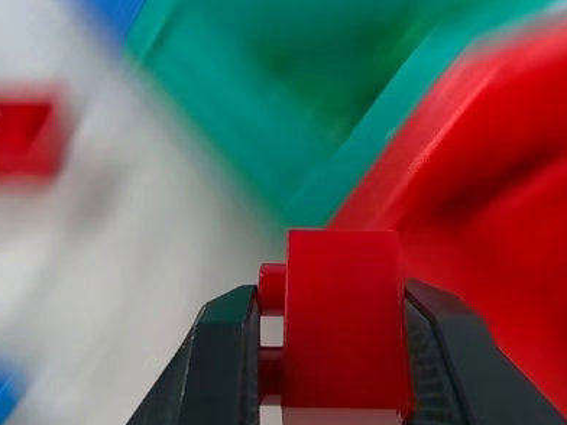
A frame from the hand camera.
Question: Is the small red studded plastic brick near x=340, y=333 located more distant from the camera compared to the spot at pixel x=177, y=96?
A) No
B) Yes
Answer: A

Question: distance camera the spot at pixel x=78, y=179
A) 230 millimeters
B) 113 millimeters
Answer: A

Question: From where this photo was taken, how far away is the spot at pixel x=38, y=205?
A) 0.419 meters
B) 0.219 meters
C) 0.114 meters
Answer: B

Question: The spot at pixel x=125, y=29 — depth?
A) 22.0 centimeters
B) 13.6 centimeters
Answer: A

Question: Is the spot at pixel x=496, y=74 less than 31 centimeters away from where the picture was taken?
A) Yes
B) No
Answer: A

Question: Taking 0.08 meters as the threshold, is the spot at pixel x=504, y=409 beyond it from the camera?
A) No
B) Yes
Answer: A

